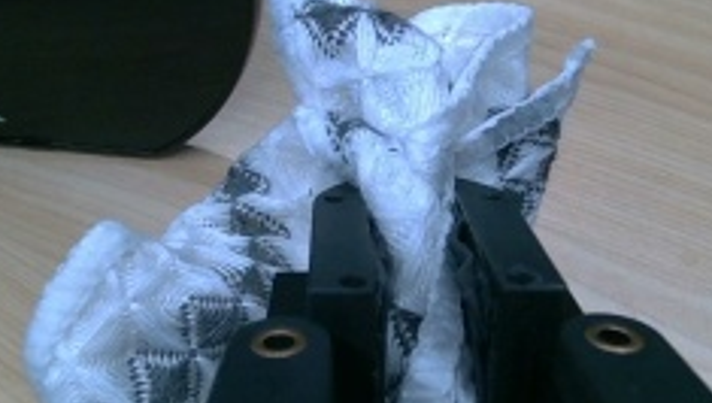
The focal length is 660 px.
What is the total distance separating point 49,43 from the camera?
0.670 feet

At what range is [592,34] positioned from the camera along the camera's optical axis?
276 mm

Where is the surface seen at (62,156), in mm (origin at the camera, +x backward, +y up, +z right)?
(-251, 17, -113)

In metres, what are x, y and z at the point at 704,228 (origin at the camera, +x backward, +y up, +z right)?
(-0.221, -0.009, 0.117)

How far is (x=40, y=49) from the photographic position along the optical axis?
0.679ft

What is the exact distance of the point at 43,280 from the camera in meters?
0.22

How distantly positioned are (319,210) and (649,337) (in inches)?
1.80

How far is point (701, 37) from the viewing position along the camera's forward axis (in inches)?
10.72

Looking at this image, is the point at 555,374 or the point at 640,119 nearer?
the point at 555,374

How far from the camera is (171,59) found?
202mm

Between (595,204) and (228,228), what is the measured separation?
0.16m

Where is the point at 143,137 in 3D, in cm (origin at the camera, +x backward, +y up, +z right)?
(-23.5, 2.3, -7.6)

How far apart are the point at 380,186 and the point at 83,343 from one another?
0.05m

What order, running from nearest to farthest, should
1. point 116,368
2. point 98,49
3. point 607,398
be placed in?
1. point 607,398
2. point 116,368
3. point 98,49

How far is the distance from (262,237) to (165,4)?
107 mm

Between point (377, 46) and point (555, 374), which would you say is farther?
point (377, 46)

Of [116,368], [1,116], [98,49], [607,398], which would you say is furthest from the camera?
[1,116]

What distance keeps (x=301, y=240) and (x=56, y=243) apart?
157 mm

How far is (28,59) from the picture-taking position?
0.21m

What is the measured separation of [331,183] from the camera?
0.11 metres

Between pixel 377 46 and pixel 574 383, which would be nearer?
pixel 574 383

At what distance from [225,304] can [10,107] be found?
17.8 cm

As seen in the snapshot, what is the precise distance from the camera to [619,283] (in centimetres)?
21.1
